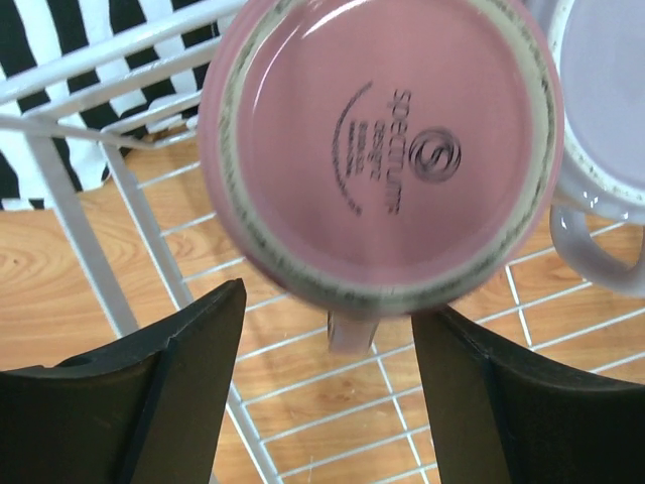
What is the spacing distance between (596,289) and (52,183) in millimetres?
312

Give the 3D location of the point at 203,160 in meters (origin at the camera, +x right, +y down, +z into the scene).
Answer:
(-0.028, -0.019, 0.087)

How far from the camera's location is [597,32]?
110 mm

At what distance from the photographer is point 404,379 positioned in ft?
0.899

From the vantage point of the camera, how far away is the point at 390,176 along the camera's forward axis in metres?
0.086

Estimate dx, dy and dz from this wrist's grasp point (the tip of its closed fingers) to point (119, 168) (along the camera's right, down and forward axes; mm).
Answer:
(-102, -56, 42)

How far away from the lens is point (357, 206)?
0.284ft

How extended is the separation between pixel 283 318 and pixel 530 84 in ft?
0.693

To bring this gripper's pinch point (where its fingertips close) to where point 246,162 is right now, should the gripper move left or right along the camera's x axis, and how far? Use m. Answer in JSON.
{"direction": "left", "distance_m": 0.017}

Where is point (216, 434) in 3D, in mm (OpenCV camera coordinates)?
(-34, 57, 119)

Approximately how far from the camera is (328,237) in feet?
0.287

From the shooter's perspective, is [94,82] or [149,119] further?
[94,82]

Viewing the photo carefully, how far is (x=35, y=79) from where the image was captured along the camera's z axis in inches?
3.99

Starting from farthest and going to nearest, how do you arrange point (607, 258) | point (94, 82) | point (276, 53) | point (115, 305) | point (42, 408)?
point (94, 82) > point (607, 258) > point (115, 305) > point (276, 53) > point (42, 408)

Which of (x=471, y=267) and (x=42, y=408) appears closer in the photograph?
(x=42, y=408)

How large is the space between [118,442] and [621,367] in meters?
0.328

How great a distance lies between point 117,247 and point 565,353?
312 millimetres

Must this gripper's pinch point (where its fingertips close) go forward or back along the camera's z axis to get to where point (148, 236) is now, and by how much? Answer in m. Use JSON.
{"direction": "forward", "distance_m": 0.045}

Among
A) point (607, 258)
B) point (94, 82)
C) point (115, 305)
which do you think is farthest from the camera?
point (94, 82)

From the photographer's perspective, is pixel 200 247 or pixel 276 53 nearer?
pixel 276 53

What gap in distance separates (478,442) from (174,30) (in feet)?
0.393

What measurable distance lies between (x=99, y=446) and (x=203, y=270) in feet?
0.652

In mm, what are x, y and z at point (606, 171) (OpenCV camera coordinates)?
(84, -22, 118)

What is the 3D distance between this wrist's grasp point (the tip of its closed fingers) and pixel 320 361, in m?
0.135

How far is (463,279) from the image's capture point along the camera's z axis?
91 mm

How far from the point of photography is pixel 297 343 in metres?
0.267

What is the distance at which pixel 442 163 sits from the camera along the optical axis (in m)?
0.086
